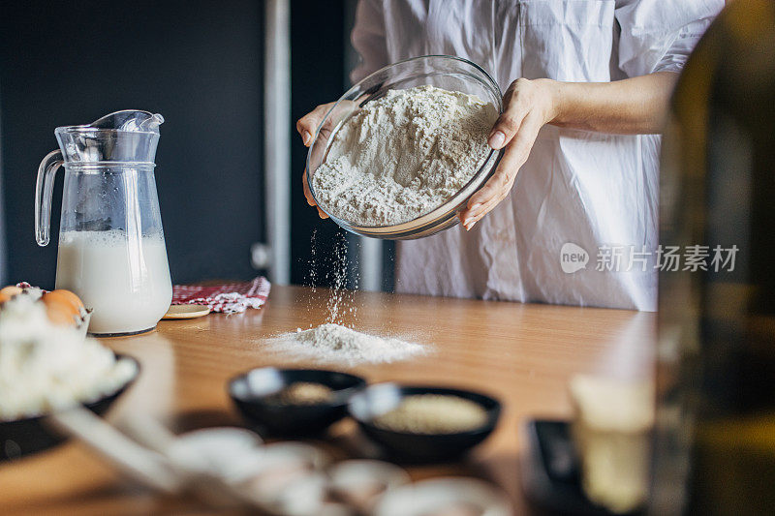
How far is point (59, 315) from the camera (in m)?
0.562
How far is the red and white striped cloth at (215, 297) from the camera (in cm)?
98.6
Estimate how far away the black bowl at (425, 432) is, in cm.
32.1
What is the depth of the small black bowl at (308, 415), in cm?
35.8
